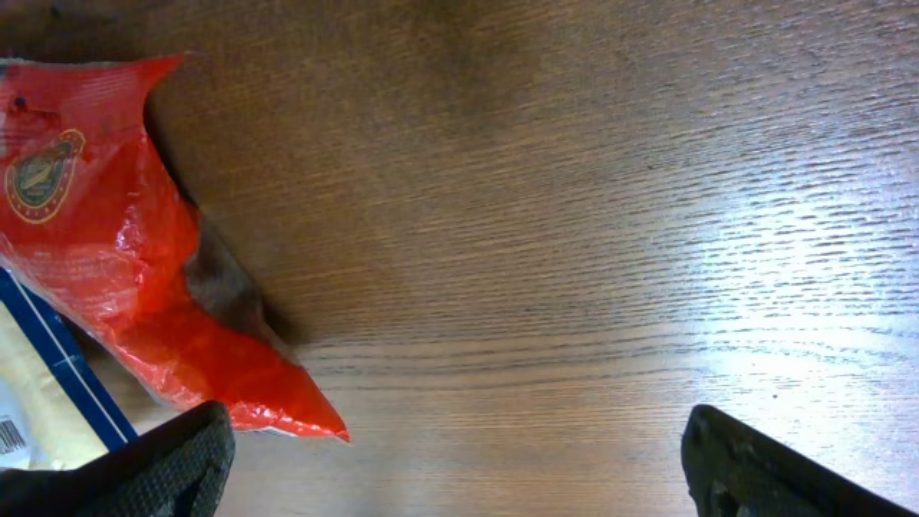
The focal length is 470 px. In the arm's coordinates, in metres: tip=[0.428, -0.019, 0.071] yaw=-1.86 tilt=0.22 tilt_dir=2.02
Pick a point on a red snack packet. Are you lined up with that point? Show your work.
Red snack packet: pixel (101, 221)
Where the gripper would land: (493, 236)
Error right in the picture ≈ -0.120 m
Error up in the picture ≈ 0.011 m
Picture right, in the arm's axes = (cos(yaw), sin(yaw)) = (cos(-1.86), sin(-1.86)) = (-0.285, -0.958)
Picture up, in the arm's axes = (-sin(yaw), cos(yaw)) = (0.958, -0.285)
Move = error right · picture right + error up · picture up = -0.120 · (-0.285, -0.958) + 0.011 · (0.958, -0.285) = (0.045, 0.112) m
Goal = tip + move = (0.428, -0.019) + (0.045, 0.112) = (0.473, 0.093) m
Length of the move = √(0.045² + 0.112²) = 0.121 m
Lined up (within 0.02 m)? 0.121 ≥ 0.02, so no
